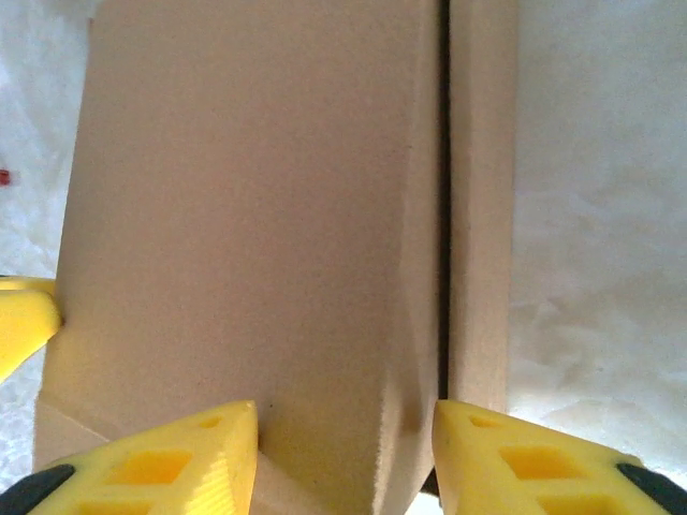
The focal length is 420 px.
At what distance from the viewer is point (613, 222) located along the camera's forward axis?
0.120 meters

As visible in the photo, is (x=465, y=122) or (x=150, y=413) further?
(x=150, y=413)

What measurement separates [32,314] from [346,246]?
119 mm

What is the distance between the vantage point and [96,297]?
0.449 ft

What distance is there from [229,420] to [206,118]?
79mm

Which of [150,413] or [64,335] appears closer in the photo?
[150,413]

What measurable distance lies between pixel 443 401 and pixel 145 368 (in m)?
0.083

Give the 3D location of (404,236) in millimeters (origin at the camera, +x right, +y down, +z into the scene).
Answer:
(12, -5, 81)

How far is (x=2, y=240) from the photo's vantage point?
0.389 metres

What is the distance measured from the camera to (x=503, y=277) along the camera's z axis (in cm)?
12.9

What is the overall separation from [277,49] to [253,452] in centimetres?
9.3

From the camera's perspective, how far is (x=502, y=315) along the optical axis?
13.2cm

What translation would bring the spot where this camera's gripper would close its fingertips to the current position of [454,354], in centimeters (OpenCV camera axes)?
(2.6, -1.3, 0.7)

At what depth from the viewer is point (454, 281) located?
0.098 metres

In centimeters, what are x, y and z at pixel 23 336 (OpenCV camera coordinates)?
(-10.5, 2.4, 13.6)

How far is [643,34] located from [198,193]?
12.5 cm

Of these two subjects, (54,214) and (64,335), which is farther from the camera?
(54,214)

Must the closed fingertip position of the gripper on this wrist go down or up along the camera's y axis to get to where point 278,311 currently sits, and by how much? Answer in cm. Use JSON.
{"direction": "up", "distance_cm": 2.4}

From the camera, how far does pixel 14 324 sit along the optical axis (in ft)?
0.442

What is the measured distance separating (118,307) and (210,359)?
4.5 centimetres

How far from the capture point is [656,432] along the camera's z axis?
12.1cm

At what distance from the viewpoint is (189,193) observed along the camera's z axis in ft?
0.378

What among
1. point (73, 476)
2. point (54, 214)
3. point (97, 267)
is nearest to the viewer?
point (73, 476)

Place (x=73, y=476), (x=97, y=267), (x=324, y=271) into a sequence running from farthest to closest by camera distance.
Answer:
(x=97, y=267)
(x=324, y=271)
(x=73, y=476)

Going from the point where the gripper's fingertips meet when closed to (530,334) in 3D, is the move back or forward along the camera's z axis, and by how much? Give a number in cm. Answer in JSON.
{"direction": "forward", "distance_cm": 4.3}

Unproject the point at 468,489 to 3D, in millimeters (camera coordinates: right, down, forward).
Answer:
(21, 39, 71)

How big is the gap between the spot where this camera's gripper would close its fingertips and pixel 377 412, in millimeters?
17
